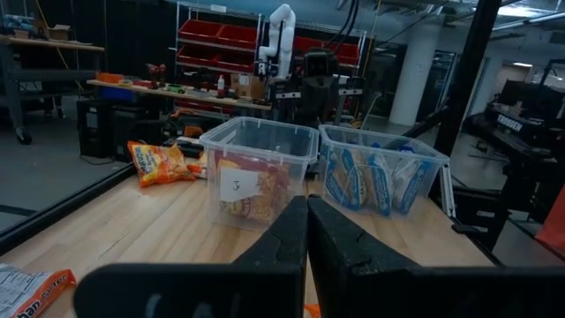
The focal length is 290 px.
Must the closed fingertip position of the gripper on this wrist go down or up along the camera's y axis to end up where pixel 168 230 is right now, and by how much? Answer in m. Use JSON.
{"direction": "down", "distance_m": 0.092}

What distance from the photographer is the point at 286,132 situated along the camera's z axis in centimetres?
64.7

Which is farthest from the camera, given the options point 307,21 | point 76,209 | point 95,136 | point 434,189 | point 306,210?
point 307,21

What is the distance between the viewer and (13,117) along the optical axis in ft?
9.552

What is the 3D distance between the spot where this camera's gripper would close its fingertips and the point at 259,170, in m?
0.346

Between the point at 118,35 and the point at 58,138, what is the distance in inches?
61.67

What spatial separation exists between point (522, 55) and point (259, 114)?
4.868m

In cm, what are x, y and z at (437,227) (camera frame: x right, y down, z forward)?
(33.0, 14.2, 61.3)

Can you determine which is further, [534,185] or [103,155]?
[103,155]

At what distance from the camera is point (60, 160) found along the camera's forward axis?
8.915 ft

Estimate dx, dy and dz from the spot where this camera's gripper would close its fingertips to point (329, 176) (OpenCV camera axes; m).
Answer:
(0.087, 0.012, 0.505)

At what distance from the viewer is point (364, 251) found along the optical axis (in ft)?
0.212

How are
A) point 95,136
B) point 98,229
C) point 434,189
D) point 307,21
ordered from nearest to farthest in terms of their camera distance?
1. point 98,229
2. point 434,189
3. point 95,136
4. point 307,21

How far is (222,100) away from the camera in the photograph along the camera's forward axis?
115.15 inches

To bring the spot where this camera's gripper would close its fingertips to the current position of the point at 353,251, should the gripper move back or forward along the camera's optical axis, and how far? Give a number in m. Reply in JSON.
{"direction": "back", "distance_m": 0.045}

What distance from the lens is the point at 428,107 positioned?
504.5 centimetres

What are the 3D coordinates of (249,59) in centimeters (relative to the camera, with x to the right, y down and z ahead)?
(-52.8, -154.3, 431.6)

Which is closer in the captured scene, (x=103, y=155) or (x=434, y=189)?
(x=434, y=189)

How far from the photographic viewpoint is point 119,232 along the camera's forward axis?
439 mm

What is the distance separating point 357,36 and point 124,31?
11.650ft

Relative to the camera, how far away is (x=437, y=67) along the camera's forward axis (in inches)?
193.08

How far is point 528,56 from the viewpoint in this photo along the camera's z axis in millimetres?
4806

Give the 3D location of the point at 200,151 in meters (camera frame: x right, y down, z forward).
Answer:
(-0.237, -0.029, 0.811)

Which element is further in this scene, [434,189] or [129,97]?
[129,97]

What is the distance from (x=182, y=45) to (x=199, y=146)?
3917mm

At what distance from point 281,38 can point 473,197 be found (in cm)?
229.4

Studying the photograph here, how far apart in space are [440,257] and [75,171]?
117.22 inches
